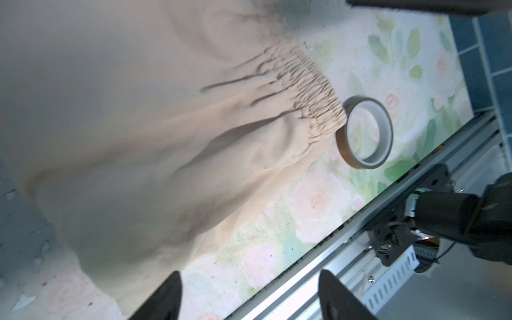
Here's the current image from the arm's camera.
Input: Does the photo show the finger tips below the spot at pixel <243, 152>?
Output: yes
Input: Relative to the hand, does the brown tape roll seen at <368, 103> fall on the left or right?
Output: right
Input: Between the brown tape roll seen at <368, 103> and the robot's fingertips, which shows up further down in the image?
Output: the robot's fingertips
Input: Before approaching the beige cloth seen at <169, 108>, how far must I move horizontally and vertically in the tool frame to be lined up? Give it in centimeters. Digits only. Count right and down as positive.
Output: [-7.1, -6.3]
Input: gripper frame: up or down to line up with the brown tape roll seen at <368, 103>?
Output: up
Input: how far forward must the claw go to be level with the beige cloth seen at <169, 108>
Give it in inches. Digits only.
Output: 4.3
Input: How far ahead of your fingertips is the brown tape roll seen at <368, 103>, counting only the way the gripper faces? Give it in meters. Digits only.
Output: 0.200
